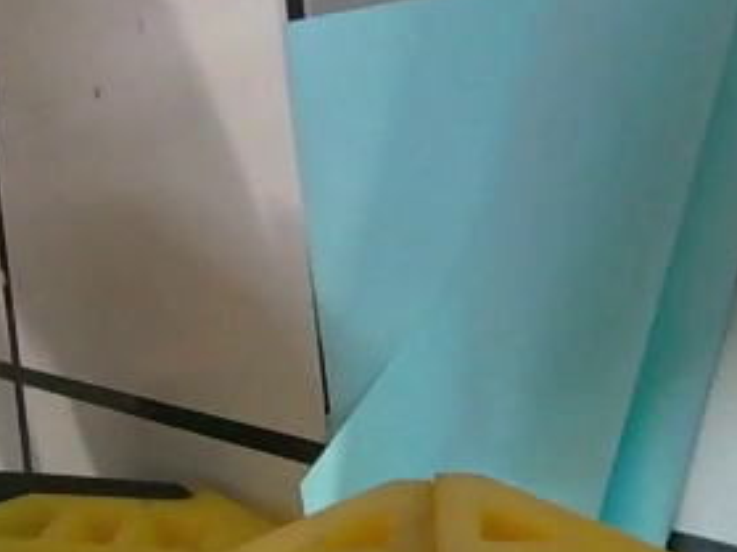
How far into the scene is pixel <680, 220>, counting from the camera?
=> about 10.7 cm
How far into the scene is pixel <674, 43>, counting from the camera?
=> about 10.1 cm
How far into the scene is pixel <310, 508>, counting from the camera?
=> about 15.8 cm
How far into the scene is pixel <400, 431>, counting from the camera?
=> about 14.1 cm
